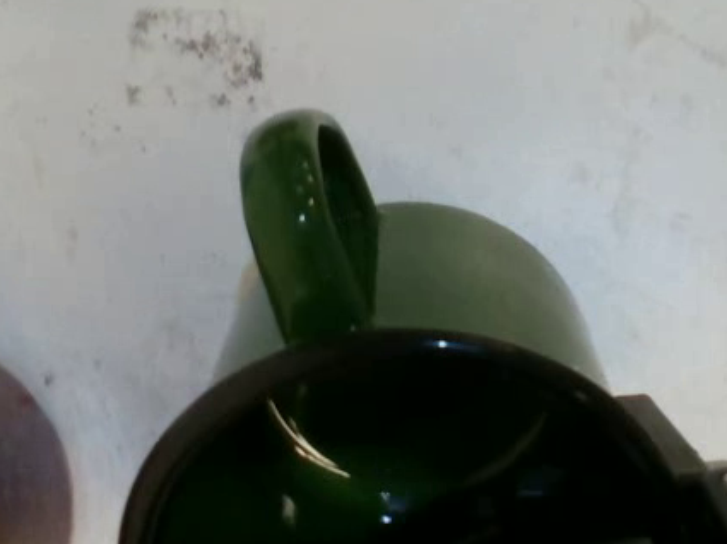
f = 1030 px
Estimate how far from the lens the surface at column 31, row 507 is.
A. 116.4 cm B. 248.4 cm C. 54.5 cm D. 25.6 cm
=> D.
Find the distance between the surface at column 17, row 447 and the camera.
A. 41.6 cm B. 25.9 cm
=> B.
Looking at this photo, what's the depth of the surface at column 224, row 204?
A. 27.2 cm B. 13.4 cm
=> A.
